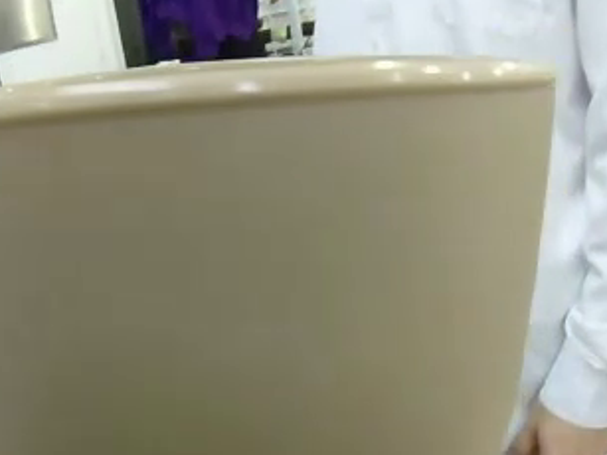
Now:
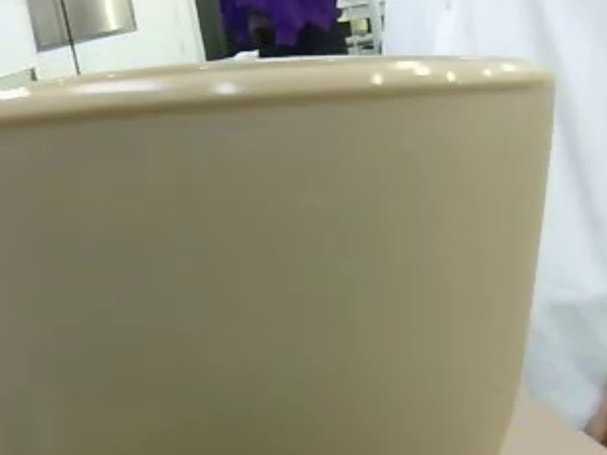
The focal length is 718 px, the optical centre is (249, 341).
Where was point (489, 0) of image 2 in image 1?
[417, 45]
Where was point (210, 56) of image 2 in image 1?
[131, 65]
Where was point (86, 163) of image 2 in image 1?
on the gripper
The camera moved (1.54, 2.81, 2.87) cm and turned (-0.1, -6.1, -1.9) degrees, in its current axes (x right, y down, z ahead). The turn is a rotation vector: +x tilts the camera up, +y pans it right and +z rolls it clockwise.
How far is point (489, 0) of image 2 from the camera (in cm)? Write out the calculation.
Same point in image 1: (417, 45)
Lens distortion: too large to triangulate
Depth by eye ≈ 50.1 cm
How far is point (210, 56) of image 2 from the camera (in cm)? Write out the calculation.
Same point in image 1: (131, 65)
Lens distortion: too large to triangulate
Depth by eye ≈ 414.3 cm
